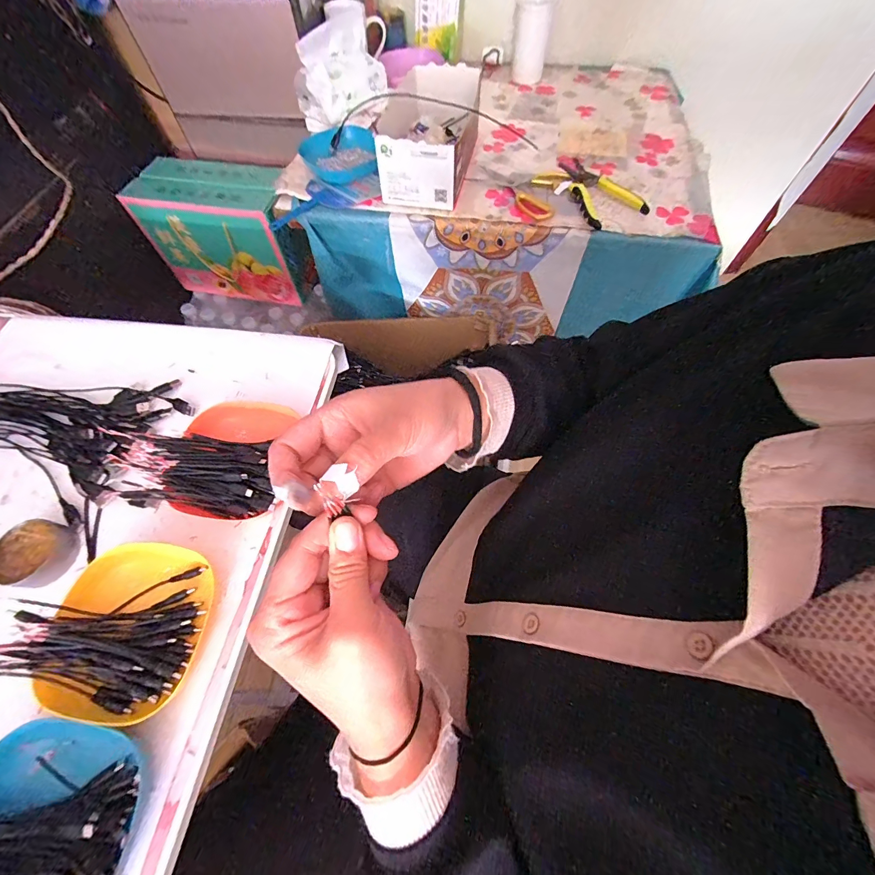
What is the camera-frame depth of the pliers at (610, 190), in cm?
61.7
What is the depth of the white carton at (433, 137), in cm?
62.8
